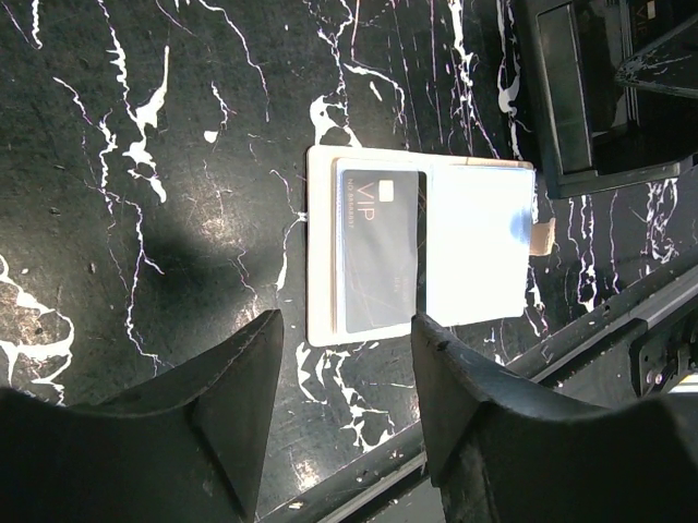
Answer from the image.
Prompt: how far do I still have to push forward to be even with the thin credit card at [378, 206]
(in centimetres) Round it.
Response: approx. 9 centimeters

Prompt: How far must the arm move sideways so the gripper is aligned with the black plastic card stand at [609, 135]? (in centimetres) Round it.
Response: 19 centimeters right

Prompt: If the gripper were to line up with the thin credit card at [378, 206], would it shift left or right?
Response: right

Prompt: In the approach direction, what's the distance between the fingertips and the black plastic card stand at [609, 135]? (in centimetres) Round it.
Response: approx. 19 centimeters

